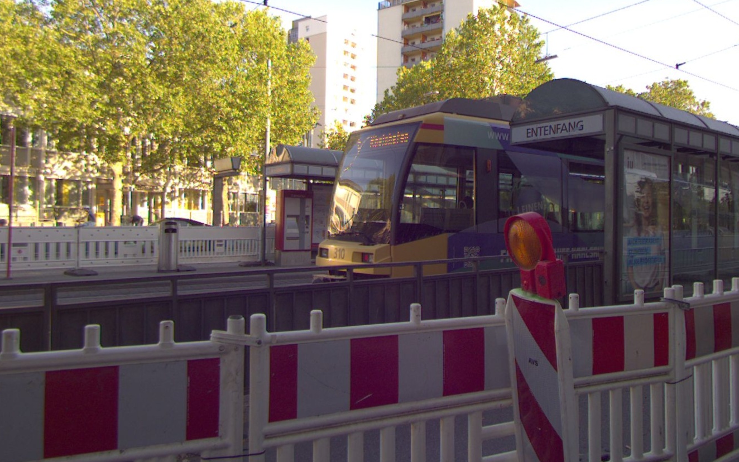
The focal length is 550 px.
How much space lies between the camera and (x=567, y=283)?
20.2 feet

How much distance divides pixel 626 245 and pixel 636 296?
0.66 metres

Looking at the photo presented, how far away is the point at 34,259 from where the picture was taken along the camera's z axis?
1215 centimetres

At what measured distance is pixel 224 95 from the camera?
31.7 m

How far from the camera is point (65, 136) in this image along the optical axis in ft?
105

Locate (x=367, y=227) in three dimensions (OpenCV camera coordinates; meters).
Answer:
(-0.03, -0.05, 7.75)

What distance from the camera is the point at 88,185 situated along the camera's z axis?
1612 inches

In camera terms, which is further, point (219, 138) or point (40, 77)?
point (219, 138)

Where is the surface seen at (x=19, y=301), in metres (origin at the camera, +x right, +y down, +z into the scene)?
(-5.66, 1.09, 9.11)

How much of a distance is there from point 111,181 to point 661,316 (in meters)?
33.9

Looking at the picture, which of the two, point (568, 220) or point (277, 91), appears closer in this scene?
point (568, 220)

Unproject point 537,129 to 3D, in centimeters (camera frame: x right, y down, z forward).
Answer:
(230, -134, 739)

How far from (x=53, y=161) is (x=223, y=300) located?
35620 mm

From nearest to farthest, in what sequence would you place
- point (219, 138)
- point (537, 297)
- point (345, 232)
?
point (537, 297) < point (345, 232) < point (219, 138)

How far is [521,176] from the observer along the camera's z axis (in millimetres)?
8872

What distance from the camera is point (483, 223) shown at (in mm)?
8490

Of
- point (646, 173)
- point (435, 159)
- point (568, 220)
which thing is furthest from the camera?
point (435, 159)

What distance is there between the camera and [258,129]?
138 feet

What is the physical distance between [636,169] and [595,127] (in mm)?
785

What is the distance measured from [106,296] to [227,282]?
2.51m

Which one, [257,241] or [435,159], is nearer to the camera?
[435,159]

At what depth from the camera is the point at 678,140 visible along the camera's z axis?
747 cm

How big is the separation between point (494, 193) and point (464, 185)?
58 centimetres
